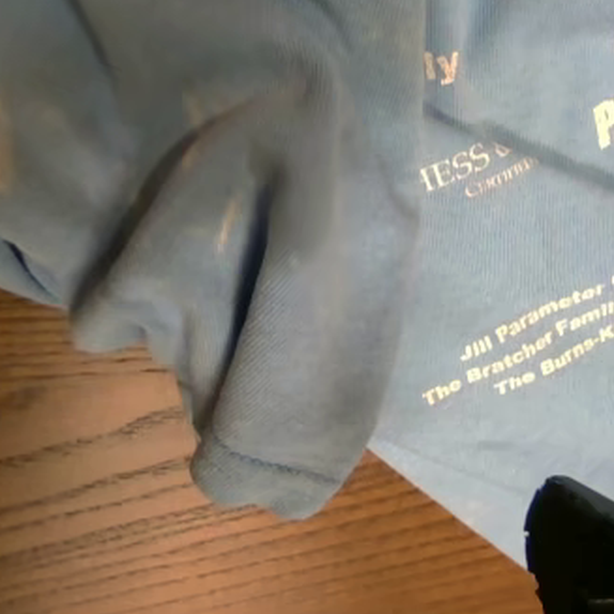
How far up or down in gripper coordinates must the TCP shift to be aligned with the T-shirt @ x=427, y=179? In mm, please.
up by 29 millimetres

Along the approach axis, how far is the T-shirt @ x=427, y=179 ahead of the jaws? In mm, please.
77 millimetres

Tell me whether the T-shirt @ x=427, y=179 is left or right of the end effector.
right

